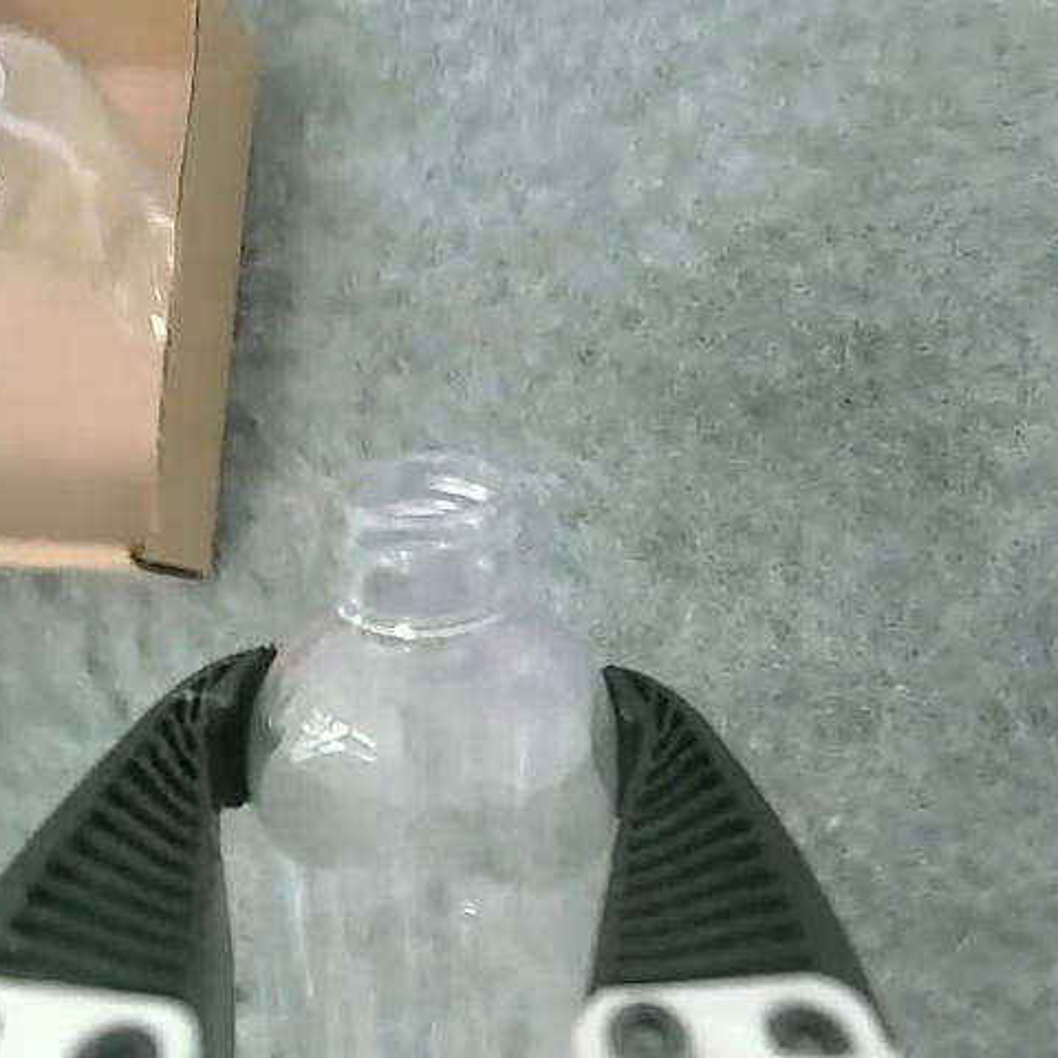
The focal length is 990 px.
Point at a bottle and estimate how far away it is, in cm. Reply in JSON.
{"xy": [430, 748], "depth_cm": 12.1}
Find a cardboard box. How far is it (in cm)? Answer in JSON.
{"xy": [14, 435], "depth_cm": 29.1}
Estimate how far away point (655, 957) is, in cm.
8.7
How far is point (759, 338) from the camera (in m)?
0.283
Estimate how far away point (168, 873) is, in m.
0.095
